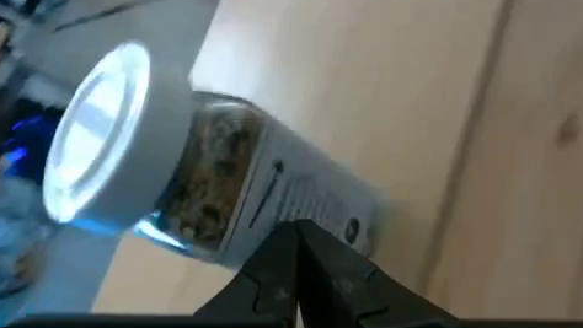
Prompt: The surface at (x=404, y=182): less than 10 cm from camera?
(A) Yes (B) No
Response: B

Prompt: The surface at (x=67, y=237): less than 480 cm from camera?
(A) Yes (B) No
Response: A

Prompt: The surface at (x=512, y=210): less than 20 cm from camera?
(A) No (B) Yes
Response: B

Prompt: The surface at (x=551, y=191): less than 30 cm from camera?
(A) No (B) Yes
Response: B

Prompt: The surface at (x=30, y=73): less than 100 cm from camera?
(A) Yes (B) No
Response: B

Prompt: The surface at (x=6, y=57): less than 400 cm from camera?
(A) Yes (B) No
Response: A

